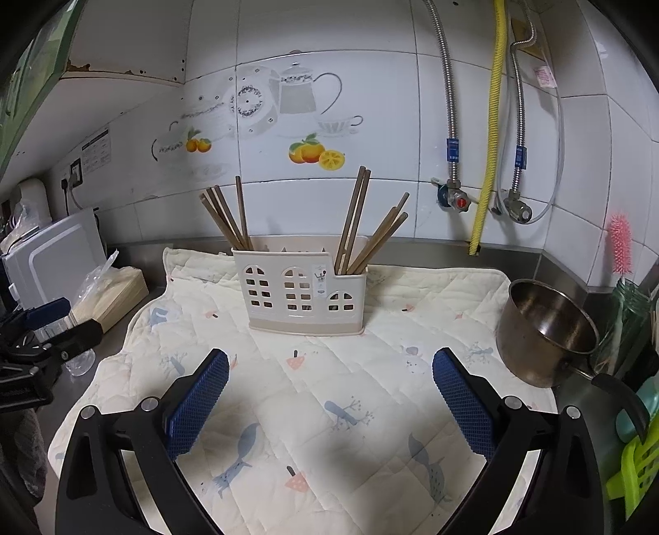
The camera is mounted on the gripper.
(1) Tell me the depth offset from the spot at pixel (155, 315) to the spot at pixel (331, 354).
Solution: Roughly -2.1 in.
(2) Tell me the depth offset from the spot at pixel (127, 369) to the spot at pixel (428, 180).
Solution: Roughly 4.2 in.
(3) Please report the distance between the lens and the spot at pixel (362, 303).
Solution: Estimated at 14.6 in.
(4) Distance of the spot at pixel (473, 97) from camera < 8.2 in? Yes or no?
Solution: No.
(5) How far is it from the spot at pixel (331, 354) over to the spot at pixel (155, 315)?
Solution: Somewhere around 13.9 in.
